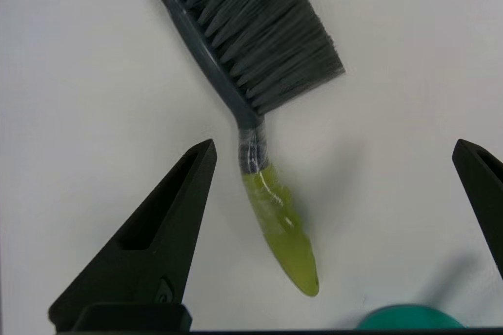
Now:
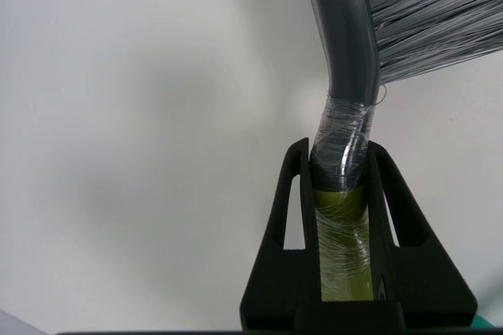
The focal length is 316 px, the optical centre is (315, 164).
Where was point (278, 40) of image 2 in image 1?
[219, 104]
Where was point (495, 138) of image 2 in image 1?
[405, 153]
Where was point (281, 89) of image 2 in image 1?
[229, 141]
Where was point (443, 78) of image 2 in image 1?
[351, 112]
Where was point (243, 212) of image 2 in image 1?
[220, 248]
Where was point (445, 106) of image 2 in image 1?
[359, 134]
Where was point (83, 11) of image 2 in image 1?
[66, 106]
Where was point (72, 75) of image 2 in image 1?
[65, 156]
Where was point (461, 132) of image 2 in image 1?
[377, 153]
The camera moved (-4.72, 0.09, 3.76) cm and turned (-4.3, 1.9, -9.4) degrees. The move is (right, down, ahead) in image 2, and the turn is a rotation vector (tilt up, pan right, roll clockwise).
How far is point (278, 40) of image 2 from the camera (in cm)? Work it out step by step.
Same point in image 1: (219, 104)
Lens distortion: small
With the camera's turn undone = (219, 104) rotated by (4.3, -1.9, 9.4) degrees = (219, 62)
Shift in x = 219 - 278 = -59 px
Pixels from centre = 219 - 315 = -96 px
Depth = (focal length * move right - pixels from centre * move ahead) / shift = (316 * (-4.72) - (-96) * 3.76) / (-59) = (-1491.52 - (-360.96)) / (-59) = -1130.56 / (-59) = 19.2 cm
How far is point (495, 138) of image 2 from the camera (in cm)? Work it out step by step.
Same point in image 1: (405, 153)
Lens distortion: small
With the camera's turn undone = (405, 153) rotated by (4.3, -1.9, 9.4) degrees = (397, 143)
Shift in x = 397 - 495 = -98 px
Pixels from centre = 397 - 315 = 82 px
Depth = (focal length * move right - pixels from centre * move ahead) / shift = (316 * (-4.72) - 82 * 3.76) / (-98) = (-1491.52 - 308.32) / (-98) = -1799.84 / (-98) = 18.4 cm
